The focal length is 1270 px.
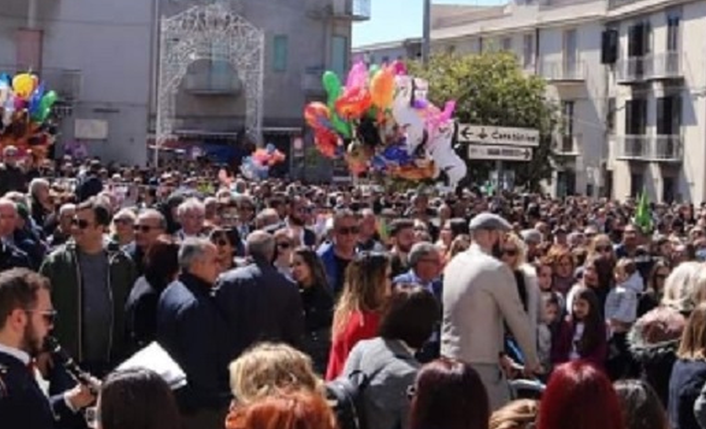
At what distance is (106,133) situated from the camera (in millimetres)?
35769

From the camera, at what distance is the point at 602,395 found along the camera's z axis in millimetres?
3652

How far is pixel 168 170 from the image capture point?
26.2 metres

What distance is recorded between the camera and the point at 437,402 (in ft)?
12.2

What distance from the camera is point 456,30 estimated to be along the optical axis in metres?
52.9

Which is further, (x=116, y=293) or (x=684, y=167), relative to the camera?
(x=684, y=167)

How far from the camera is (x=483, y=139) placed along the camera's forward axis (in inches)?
694

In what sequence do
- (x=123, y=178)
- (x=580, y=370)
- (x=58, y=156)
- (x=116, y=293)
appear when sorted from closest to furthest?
(x=580, y=370) < (x=116, y=293) < (x=123, y=178) < (x=58, y=156)

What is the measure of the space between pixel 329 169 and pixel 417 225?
32.2m

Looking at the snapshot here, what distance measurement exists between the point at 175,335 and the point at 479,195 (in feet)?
50.4

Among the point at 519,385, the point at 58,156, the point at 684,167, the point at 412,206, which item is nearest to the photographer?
the point at 519,385

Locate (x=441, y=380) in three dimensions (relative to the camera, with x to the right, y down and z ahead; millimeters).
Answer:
(254, 480, 3742)

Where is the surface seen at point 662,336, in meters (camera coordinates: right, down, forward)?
(1.52, 0.60, 6.42)

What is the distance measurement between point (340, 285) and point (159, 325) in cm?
273

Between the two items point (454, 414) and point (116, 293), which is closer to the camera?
point (454, 414)

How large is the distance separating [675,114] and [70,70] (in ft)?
60.9

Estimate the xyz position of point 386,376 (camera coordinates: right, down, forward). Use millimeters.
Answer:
(134, 653, 5208)

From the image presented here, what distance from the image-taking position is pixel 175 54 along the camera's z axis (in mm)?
33364

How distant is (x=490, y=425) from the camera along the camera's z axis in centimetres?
404

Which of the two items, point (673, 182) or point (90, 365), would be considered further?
point (673, 182)

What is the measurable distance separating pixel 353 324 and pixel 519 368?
4.18 ft

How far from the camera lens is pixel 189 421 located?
21.3 ft

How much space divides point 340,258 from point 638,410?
555 cm
